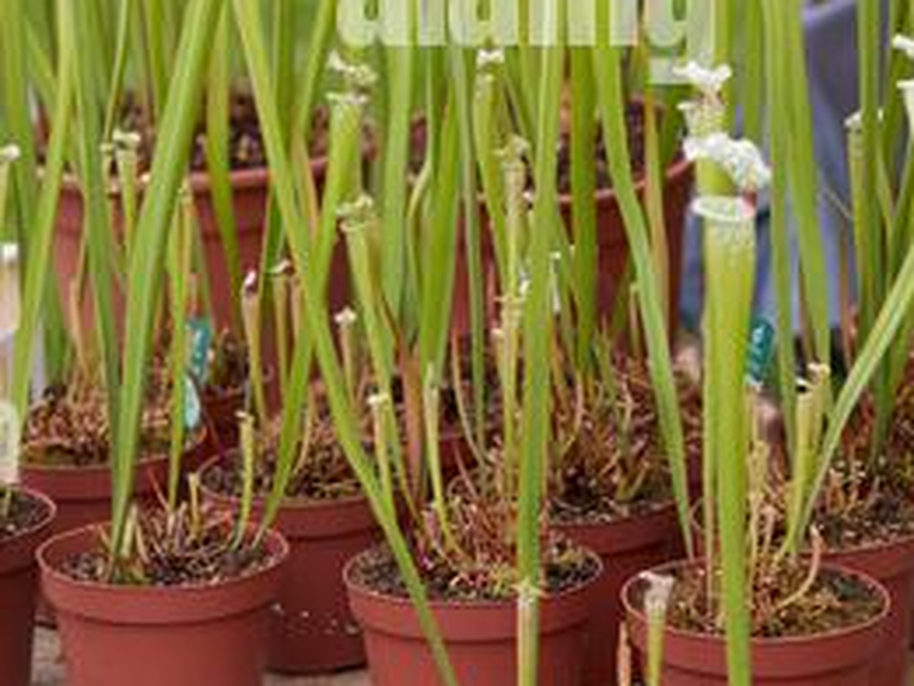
the pot rim at (765, 642) real-world length = 11 centimeters.
the terracotta colored pot at (208, 236) overall length = 16 centimeters.
the potted plant at (758, 575) camera range = 156 centimeters.
the terracotta colored pot at (208, 236) depth (from camera) = 209 centimeters.
